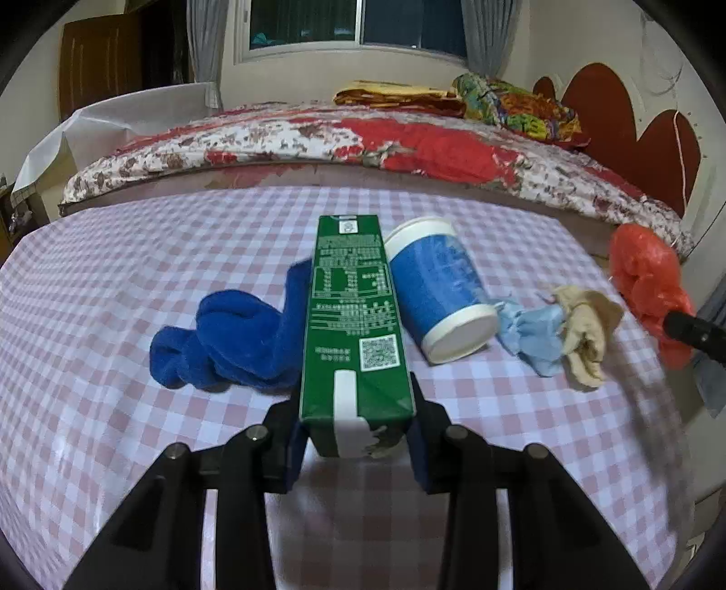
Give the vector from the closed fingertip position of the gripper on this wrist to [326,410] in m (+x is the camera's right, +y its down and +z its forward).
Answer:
(-0.009, -0.002, -0.044)

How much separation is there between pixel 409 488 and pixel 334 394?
8.5cm

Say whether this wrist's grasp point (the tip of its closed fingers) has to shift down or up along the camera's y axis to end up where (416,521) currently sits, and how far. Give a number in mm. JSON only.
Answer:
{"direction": "down", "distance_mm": 75}

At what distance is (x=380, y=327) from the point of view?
109mm

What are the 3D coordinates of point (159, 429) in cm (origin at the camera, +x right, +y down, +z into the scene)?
(-12.8, 7.8, 13.7)

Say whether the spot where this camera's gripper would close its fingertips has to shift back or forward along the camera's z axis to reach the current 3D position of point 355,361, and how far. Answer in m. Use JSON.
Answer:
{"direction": "back", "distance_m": 0.031}

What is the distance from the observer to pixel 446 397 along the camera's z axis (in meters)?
0.166

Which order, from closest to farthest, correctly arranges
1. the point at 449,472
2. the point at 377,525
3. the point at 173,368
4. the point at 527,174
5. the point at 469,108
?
the point at 449,472 < the point at 377,525 < the point at 173,368 < the point at 527,174 < the point at 469,108

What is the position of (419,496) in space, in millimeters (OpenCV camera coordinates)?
(35, 100, 123)

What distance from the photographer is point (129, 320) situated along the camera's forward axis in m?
0.196

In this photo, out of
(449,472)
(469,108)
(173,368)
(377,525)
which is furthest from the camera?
(469,108)

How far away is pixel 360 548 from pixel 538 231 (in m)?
0.433

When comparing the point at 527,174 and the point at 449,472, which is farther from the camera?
the point at 527,174

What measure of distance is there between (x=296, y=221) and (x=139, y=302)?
0.666 ft

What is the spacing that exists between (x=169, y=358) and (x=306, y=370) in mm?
121

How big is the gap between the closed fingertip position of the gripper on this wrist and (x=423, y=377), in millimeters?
65

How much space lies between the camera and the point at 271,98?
1.441 m

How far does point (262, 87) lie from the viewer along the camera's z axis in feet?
4.528

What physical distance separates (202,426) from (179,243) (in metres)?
0.240

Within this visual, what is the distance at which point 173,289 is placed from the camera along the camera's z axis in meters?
0.229

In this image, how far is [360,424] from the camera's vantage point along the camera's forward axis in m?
0.086

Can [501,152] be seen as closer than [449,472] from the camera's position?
No

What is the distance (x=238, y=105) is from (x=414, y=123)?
1.702 m

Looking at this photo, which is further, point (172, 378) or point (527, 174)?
point (527, 174)

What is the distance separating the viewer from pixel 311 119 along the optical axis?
0.441 meters

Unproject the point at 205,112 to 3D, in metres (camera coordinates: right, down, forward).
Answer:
(-0.864, -1.139, 1.125)

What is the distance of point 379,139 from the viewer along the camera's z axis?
397 millimetres
